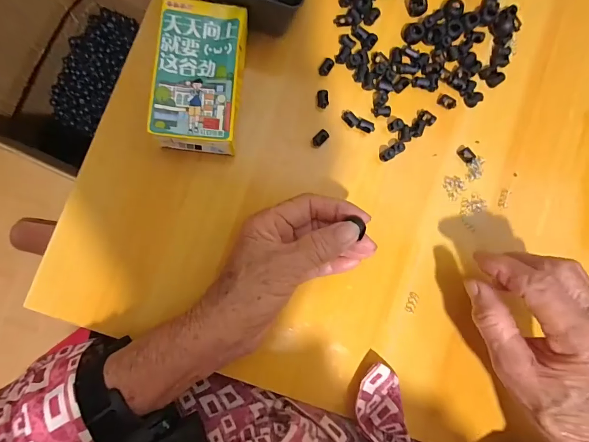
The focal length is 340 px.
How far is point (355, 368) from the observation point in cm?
29.8

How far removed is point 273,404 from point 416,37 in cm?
34.1

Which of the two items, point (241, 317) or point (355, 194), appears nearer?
point (241, 317)

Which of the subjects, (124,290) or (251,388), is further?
(251,388)

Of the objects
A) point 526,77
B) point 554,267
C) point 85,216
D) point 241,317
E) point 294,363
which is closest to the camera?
point 241,317

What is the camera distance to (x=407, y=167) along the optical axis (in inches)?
12.49

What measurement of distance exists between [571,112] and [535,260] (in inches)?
7.44

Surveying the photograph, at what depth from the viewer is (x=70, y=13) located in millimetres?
665

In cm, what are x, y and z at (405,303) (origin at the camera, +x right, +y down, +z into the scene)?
(9.6, 7.2, 30.8)

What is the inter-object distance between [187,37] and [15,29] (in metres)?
0.534

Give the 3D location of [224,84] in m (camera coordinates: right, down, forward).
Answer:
(-0.052, -0.101, 0.249)

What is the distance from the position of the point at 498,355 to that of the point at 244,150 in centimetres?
24.3

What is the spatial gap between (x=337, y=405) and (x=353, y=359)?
39 mm

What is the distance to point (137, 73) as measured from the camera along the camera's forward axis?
0.280 metres

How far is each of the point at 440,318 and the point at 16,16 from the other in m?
0.773

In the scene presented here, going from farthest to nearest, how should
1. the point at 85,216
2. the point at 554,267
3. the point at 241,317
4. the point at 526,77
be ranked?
the point at 526,77 → the point at 85,216 → the point at 554,267 → the point at 241,317

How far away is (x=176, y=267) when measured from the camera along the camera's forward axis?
0.922ft

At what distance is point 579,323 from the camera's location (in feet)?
0.705

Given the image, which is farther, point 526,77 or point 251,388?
point 526,77

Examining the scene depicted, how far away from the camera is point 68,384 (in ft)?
0.694

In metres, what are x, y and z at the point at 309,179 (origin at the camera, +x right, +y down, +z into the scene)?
(0.012, -0.036, 0.303)

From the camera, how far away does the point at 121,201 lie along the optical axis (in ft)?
0.904

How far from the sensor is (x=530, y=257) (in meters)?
0.252
